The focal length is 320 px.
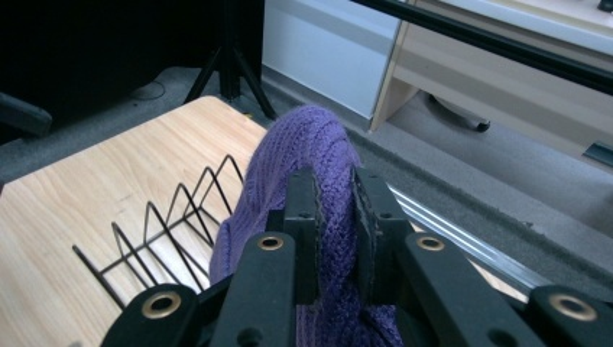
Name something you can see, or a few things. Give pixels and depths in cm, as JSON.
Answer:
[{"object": "beanie", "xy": [304, 162], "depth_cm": 11.8}]

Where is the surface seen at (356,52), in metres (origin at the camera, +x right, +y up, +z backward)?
(0.231, 0.552, -1.436)

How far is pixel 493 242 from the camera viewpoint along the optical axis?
3.965ft

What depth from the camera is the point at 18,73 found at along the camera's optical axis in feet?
3.638

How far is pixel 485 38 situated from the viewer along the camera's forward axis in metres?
0.823

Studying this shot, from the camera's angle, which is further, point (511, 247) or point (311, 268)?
point (511, 247)

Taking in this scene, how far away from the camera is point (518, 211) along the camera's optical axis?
1.331 meters

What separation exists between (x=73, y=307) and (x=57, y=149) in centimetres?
125.0

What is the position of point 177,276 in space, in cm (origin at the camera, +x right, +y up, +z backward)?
(-16.9, -13.6, -41.0)

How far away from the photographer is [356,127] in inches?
64.28

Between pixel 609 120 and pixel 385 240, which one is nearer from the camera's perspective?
pixel 385 240

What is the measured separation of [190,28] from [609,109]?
1.739 m

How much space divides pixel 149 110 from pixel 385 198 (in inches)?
67.87

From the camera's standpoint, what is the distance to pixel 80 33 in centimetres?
119.6

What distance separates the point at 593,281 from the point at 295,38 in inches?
63.63

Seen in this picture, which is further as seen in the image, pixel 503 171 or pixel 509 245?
pixel 503 171

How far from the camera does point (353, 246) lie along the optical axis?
0.092m

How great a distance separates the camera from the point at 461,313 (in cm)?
5.0
